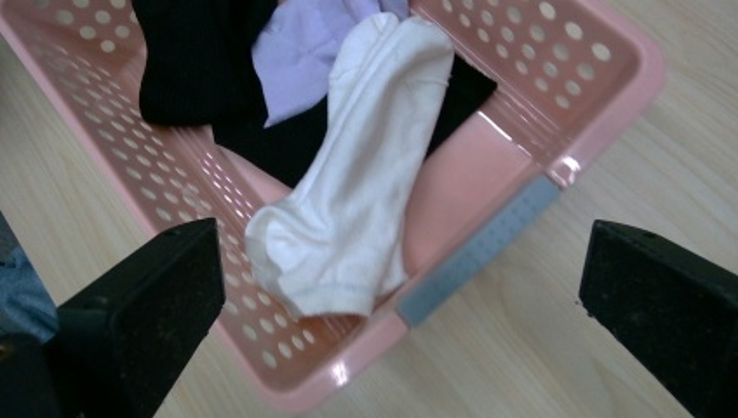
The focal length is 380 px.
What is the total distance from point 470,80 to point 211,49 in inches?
6.47

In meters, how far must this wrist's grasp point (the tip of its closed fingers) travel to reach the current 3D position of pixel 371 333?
0.054

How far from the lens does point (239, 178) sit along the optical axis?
25.9cm

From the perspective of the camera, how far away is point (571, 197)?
0.219 m

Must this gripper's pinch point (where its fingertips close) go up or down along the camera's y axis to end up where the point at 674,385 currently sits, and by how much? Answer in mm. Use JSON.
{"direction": "down", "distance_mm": 24}

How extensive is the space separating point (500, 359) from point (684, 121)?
0.171 m

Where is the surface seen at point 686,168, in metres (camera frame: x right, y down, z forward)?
(0.179, -0.023, 0.210)

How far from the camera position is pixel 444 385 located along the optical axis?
21.8cm

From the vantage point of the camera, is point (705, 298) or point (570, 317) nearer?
point (705, 298)

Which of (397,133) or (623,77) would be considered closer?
(623,77)

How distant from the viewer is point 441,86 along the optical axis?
213 millimetres

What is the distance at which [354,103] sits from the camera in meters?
0.210

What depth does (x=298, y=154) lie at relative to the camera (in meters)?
0.231

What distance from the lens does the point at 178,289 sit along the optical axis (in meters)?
0.074

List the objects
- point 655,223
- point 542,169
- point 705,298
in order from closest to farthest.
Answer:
point 705,298, point 542,169, point 655,223

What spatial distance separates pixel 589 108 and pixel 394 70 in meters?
0.098

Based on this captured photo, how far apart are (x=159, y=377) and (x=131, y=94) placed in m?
0.273

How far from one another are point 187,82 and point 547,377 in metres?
0.289

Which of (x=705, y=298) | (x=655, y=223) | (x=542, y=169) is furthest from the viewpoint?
(x=655, y=223)

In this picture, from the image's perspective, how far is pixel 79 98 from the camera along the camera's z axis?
0.212m

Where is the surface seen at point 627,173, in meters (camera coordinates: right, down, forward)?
(0.149, -0.021, 0.215)

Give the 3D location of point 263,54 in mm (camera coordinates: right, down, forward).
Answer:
(-69, -103, 250)

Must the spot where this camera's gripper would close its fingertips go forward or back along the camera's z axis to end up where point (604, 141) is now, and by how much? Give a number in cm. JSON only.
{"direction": "forward", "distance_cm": 3.0}

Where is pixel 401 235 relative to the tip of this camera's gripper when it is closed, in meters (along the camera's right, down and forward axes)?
(0.011, 0.007, 0.108)

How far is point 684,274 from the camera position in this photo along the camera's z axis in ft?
0.215

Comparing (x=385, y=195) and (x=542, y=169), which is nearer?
(x=542, y=169)

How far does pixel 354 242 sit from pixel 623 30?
156mm
